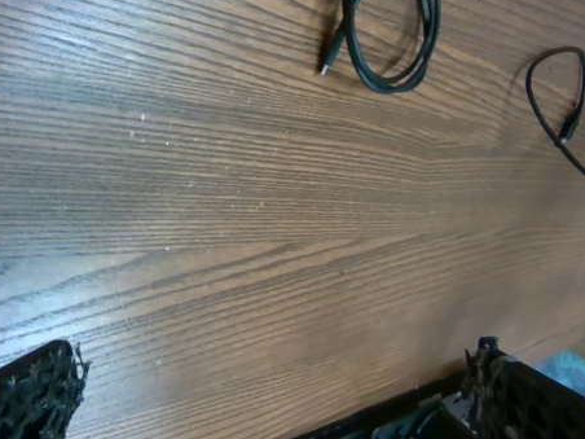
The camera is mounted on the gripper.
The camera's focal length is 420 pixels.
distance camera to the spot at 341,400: 0.43 m
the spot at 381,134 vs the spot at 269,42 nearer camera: The spot at 269,42
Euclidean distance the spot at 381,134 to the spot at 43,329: 0.26 m
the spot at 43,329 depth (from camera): 0.23 m
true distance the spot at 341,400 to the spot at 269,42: 0.35 m
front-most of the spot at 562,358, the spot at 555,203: The spot at 555,203
